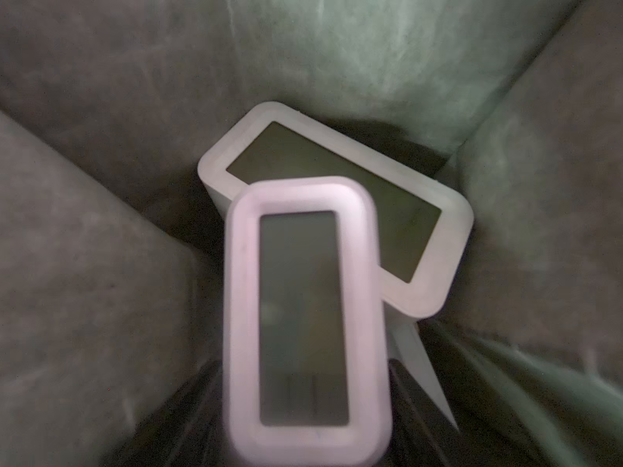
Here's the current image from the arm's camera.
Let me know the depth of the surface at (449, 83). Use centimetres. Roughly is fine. 11 centimetres
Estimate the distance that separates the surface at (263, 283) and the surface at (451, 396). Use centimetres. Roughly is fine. 16 centimetres
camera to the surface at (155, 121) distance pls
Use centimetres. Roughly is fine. 11 centimetres
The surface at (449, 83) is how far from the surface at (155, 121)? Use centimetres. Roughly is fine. 12 centimetres
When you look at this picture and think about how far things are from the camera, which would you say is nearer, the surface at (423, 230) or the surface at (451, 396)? the surface at (423, 230)
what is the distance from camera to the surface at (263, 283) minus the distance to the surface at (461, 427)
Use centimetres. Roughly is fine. -8 centimetres
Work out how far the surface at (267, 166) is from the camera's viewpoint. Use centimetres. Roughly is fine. 14 centimetres
